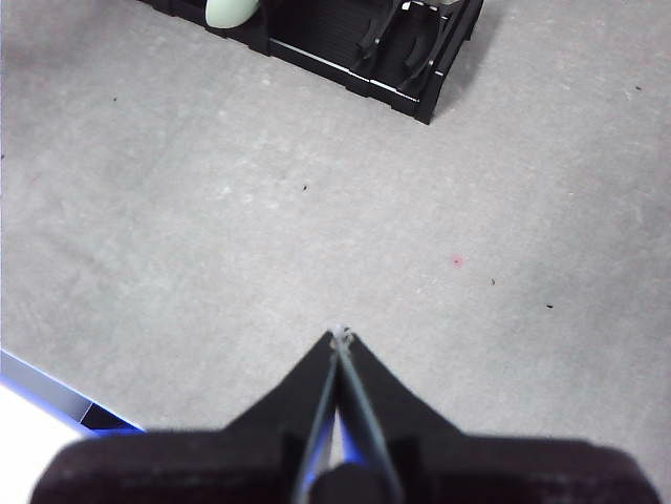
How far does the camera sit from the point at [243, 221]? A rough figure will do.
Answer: approximately 45 centimeters
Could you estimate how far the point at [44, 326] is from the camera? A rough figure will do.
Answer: approximately 42 centimeters
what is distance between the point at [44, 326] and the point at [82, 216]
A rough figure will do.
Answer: approximately 10 centimeters
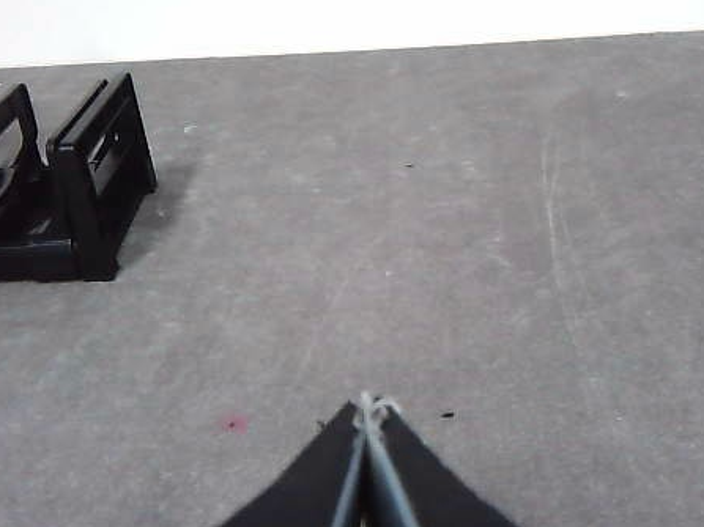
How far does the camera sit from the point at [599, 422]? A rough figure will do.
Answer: approximately 28 centimeters
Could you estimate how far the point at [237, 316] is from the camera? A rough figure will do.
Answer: approximately 36 centimeters
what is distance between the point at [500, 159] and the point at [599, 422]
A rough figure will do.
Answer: approximately 25 centimeters
